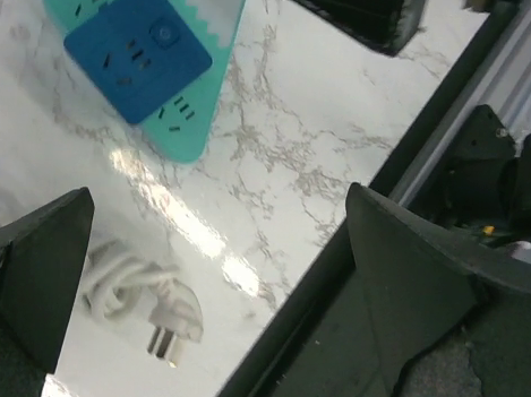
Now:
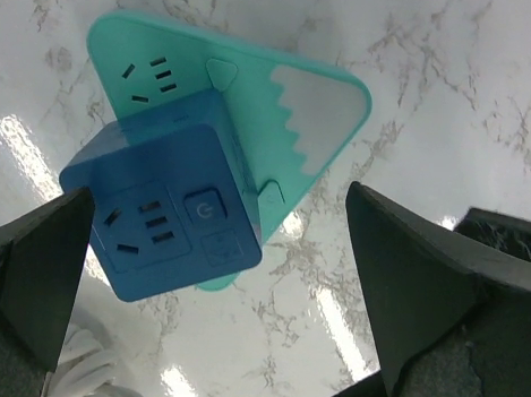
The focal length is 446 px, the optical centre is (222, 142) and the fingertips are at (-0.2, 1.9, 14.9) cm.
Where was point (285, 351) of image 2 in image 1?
[268, 222]
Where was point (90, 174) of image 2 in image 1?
[83, 33]
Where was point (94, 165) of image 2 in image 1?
[84, 27]
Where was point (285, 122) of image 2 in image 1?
[195, 15]
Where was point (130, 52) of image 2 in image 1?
out of view
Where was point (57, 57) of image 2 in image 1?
[18, 31]
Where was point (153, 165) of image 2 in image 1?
[122, 19]
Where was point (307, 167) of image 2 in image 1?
[221, 42]
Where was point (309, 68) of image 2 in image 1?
out of view
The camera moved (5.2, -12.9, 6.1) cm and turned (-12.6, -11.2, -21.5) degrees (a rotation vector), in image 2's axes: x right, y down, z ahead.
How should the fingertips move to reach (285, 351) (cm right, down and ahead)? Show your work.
In image 1: (268, 222)
Lens distortion: small
Without the rotation = (268, 222) rotated by (12.6, 11.2, 21.5) degrees = (340, 154)
Parallax in y = 154 − 351 = -197 px
Pixels from centre = 154 − 142 = 12 px
Depth = (focal length × move down − pixels from centre × move ahead) ÷ parallax = (446 × (-12.9) − 12 × 6.1) ÷ (-197) = (-5753.4 − 73.2) ÷ (-197) = -5826.6 ÷ (-197) = 29.6 cm
Right of the camera = (x − centre x) × depth ÷ focal length = (285 − 222) × 29.6 ÷ 446 = 4.2 cm
Down from the camera = (y − centre y) × depth ÷ focal length = (351 − 142) × 29.6 ÷ 446 = 13.9 cm
From the fingertips = (right, down, depth) − fingertips = (4.2, 13.9, 29.6) − (-0.2, 1.9, 14.9) = (4.4, 12.0, 14.7) cm
Would the fingertips close on that exact spot? no
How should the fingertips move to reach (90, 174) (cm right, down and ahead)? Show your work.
In image 1: (83, 33)
Lens distortion: small
Without the rotation = (83, 33) rotated by (12.6, 11.2, 21.5) degrees = (235, -102)
Parallax in y = -102 − 174 = -276 px
Pixels from centre = -102 − 142 = -244 px
Depth = (focal length × move down − pixels from centre × move ahead) ÷ parallax = (446 × (-12.9) − (-244) × 6.1) ÷ (-276) = (-5753.4 − (-1488.4)) ÷ (-276) = -4265 ÷ (-276) = 15.5 cm
Right of the camera = (x − centre x) × depth ÷ focal length = (90 − 222) × 15.5 ÷ 446 = -4.6 cm
Down from the camera = (y − centre y) × depth ÷ focal length = (174 − 142) × 15.5 ÷ 446 = 1.1 cm
From the fingertips = (right, down, depth) − fingertips = (-4.6, 1.1, 15.5) − (-0.2, 1.9, 14.9) = (-4.4, -0.8, 0.6) cm
Would the fingertips close on that exact spot? maybe
